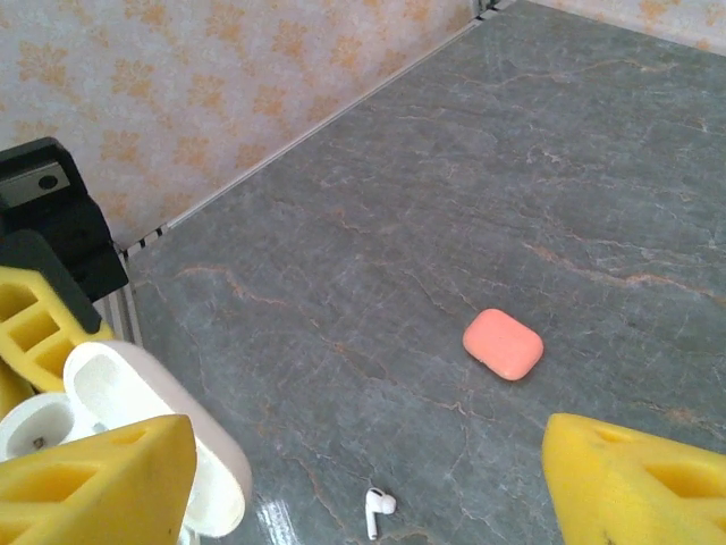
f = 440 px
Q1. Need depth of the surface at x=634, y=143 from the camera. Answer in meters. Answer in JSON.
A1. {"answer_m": 0.447}

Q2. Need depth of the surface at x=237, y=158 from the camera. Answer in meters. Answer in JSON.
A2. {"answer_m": 0.712}

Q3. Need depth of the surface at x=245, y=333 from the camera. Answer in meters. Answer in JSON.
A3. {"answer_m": 0.471}

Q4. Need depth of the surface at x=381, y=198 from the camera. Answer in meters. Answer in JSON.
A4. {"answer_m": 0.522}

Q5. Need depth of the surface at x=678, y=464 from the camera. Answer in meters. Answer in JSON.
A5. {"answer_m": 0.070}

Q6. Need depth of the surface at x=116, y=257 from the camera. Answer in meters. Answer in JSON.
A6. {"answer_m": 0.188}

